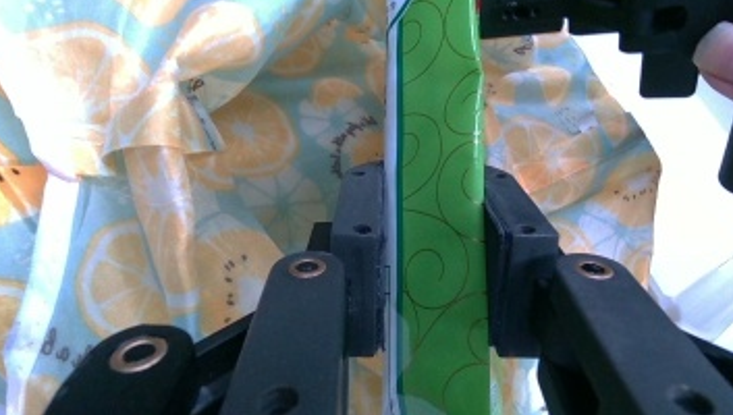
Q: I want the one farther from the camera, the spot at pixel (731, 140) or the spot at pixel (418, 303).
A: The more distant is the spot at pixel (731, 140).
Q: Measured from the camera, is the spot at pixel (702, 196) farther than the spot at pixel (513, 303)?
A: Yes
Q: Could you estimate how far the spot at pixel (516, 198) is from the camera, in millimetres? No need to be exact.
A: Roughly 81 millimetres from the viewpoint.
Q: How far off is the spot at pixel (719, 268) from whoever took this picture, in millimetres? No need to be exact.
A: It's roughly 318 millimetres from the lens.
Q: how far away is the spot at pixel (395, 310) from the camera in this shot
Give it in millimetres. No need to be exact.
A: Somewhere near 84 millimetres.
